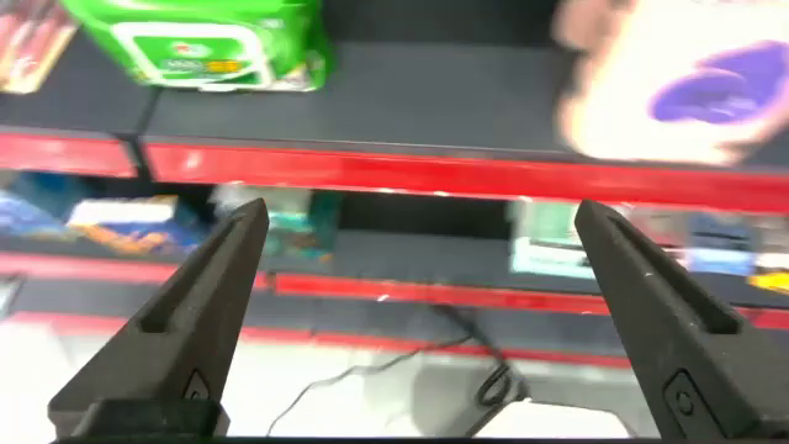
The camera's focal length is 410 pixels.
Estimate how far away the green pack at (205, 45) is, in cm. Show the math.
True size ≈ 19.1 cm
Edge pixels: (100, 45), (327, 45)
Size in the image = 327 − 100 = 227 px
Distance = focal length × true size ÷ size in the image = 410 × 19.1 ÷ 227 = 34.5 cm
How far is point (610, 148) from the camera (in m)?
0.34
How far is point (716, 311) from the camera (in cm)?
8.3
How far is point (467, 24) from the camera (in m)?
0.42
